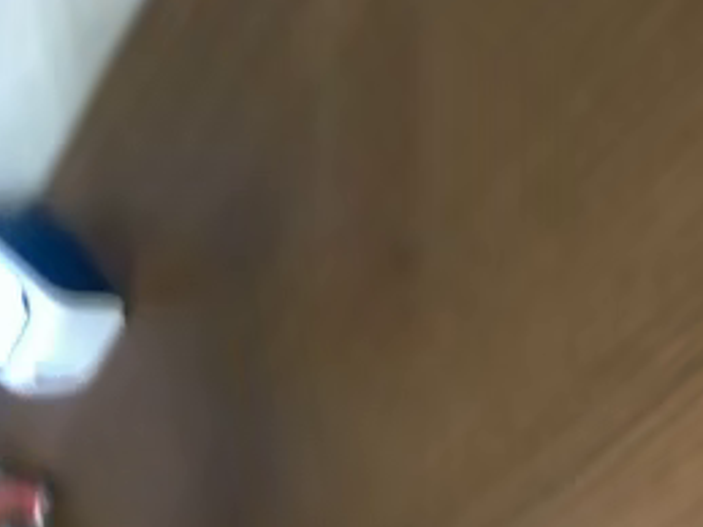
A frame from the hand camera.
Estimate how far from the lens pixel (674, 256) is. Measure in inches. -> The camera is 15.4 inches from pixel (674, 256).
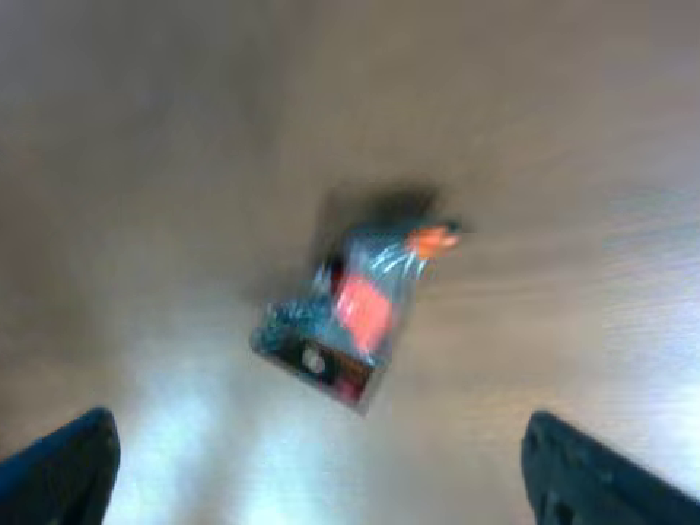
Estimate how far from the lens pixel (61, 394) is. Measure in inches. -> The camera is 16.6 inches from pixel (61, 394).
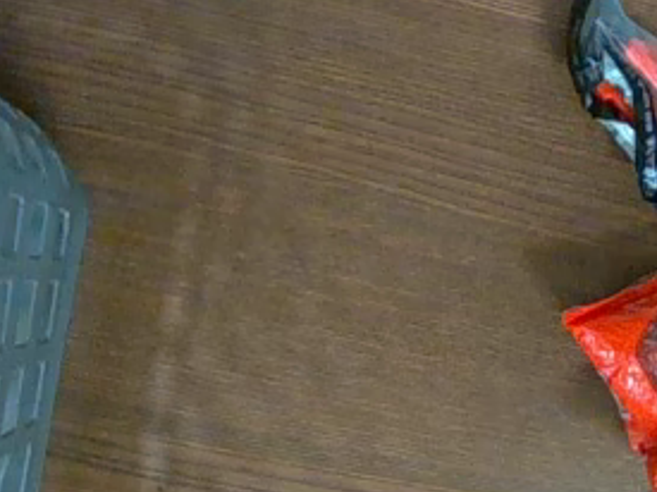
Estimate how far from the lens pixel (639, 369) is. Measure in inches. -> The camera is 12.8 inches from pixel (639, 369).
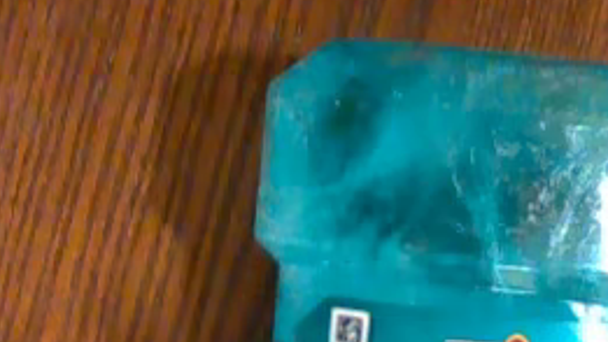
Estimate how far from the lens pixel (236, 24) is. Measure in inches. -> The camera is 5.8 inches from pixel (236, 24).
